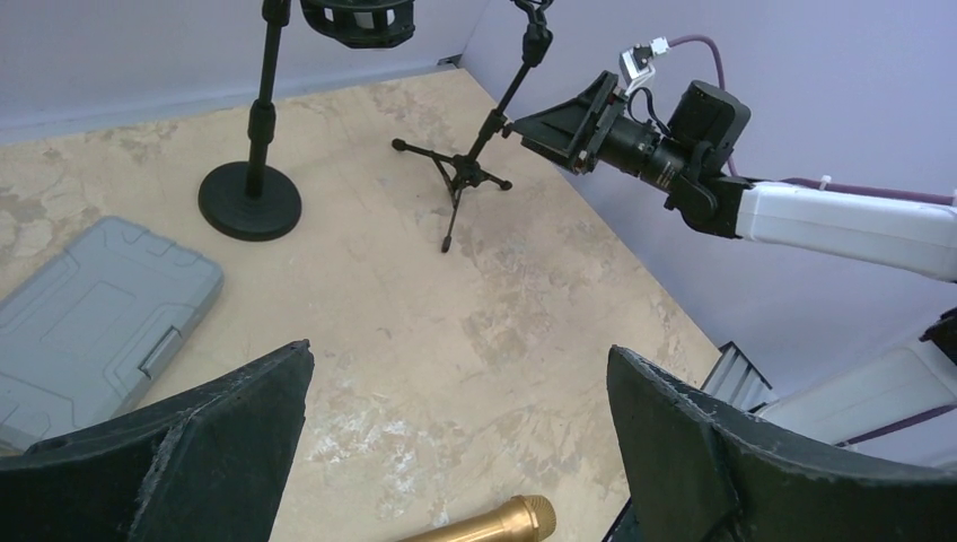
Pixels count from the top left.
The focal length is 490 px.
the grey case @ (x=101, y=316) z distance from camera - 39.3 cm.
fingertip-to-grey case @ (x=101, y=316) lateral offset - 30.8 cm to the left.
